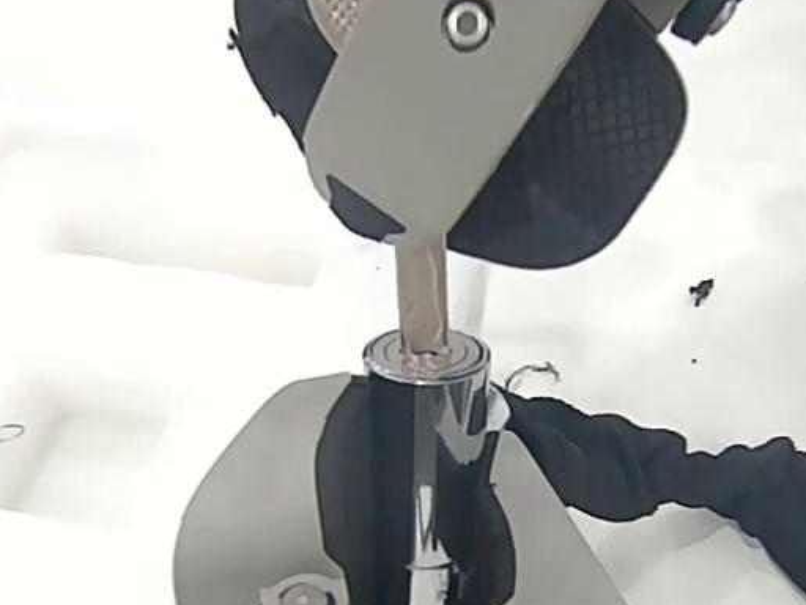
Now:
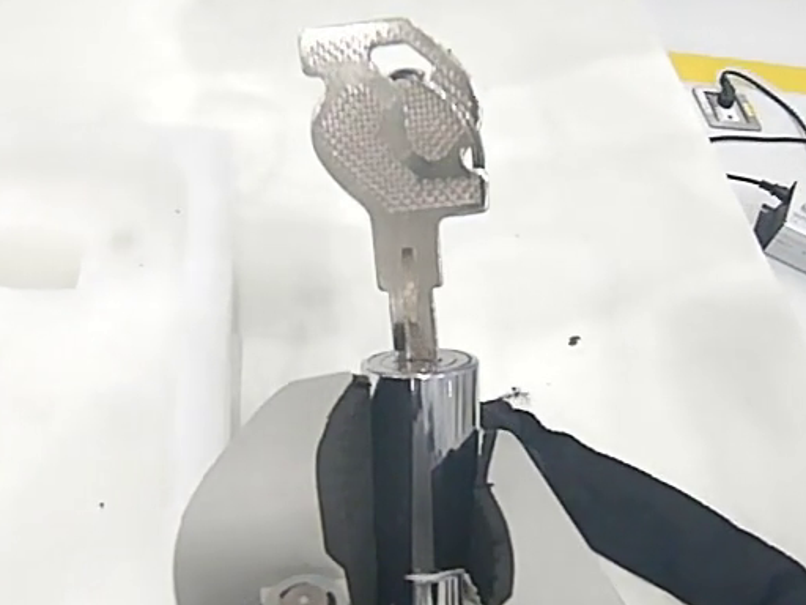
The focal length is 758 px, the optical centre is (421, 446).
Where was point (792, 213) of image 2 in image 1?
out of view
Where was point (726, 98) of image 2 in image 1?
out of view
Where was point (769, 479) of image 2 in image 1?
out of view
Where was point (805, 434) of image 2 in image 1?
out of view
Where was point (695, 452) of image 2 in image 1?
out of view
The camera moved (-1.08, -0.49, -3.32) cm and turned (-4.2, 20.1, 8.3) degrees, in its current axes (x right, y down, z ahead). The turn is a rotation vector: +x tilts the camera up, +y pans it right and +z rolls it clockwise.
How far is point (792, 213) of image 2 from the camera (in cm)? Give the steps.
Match in image 1: out of view, so can't triangulate
Depth by eye ≈ 127.9 cm
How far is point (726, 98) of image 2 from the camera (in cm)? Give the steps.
Match in image 1: out of view, so can't triangulate
Depth by eye ≈ 154.5 cm
